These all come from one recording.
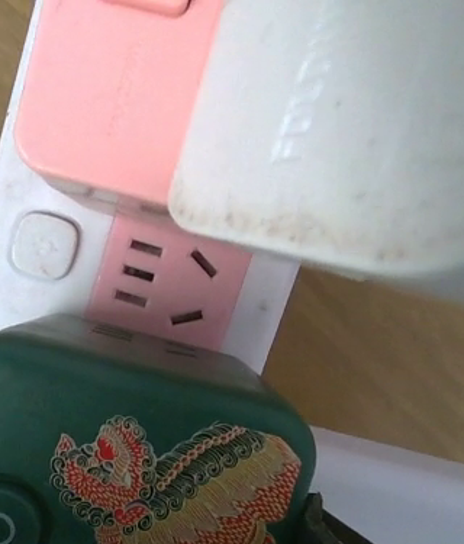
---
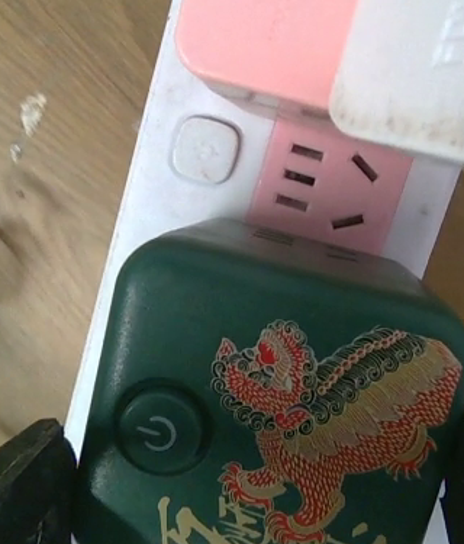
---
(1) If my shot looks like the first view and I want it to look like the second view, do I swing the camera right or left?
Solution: Left
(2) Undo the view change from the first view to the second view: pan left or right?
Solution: Right
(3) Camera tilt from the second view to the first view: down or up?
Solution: Up
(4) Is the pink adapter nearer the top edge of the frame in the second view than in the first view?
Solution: Yes
